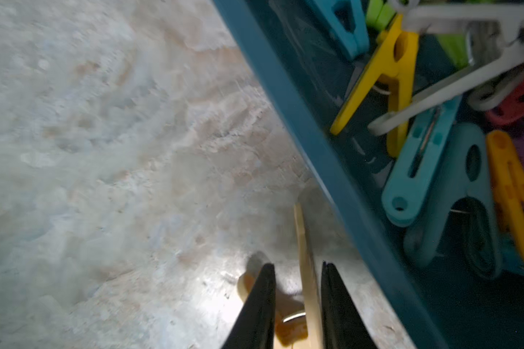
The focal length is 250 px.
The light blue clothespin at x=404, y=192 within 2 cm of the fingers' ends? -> no
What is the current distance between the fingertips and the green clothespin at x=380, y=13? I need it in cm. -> roughly 10.7 cm
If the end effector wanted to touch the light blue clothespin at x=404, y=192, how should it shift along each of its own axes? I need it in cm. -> right: 4.3 cm, up: 2.9 cm and forward: 1.2 cm
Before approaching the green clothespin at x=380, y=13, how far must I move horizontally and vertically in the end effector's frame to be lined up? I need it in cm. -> right: 3.7 cm and up: 8.6 cm
